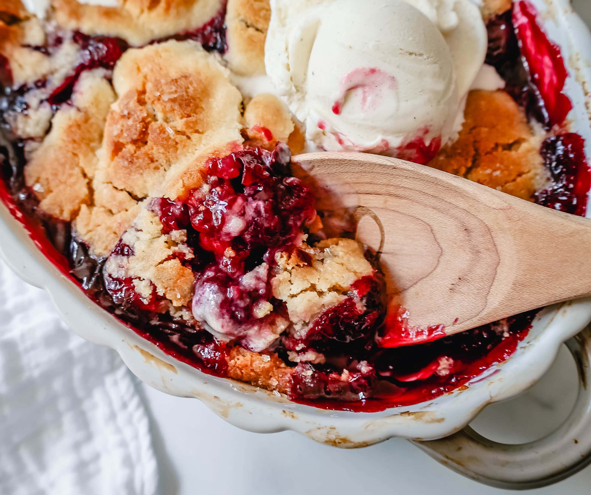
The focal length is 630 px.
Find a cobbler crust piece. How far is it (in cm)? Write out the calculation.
Pixel: (158, 133)
Edges: (92, 248), (207, 53)
Size in pixels = sqrt((207 - 92)**2 + (248 - 53)**2) = 226 px
Real size ~ 7.2 cm
Depth = focal length * real size / size in pixels = 630 * 7.2 / 226 = 20.1 cm
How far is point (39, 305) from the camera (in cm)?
22.3
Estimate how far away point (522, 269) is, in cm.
18.0
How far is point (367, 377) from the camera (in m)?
0.194
